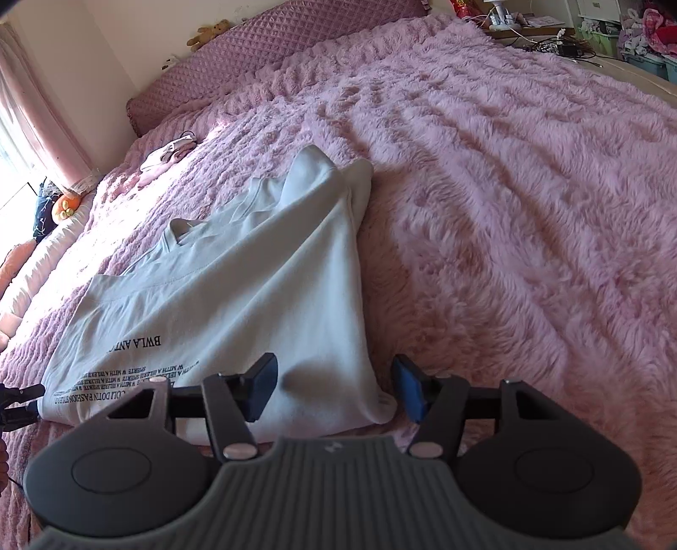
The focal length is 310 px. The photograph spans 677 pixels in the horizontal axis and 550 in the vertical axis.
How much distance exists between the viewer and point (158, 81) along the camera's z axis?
159.1cm

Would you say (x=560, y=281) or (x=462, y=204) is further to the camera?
(x=462, y=204)

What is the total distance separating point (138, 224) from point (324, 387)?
77.1 centimetres

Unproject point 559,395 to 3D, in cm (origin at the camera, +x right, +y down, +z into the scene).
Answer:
(9.7, 4.7, 10.6)

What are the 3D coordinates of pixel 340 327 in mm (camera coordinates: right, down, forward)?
(3, 20, 152)

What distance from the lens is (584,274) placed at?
136 millimetres

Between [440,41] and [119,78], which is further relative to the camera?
[119,78]

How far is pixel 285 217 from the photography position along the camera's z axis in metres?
0.252

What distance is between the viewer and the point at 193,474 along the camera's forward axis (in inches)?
1.87

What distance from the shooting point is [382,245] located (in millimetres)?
231

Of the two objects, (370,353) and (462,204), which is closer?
(370,353)

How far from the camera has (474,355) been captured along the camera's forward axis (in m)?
0.147

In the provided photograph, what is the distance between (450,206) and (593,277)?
12.4 cm

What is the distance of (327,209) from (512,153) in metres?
0.174

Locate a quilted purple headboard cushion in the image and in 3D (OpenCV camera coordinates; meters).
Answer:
(271, 47), at (-0.359, -1.347, 1.388)

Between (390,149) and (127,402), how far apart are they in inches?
13.32

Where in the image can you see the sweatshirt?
(262, 288)

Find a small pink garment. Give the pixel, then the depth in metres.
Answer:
(169,155), 1.159 metres

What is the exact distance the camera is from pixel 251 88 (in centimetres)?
127.4

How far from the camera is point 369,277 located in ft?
0.696
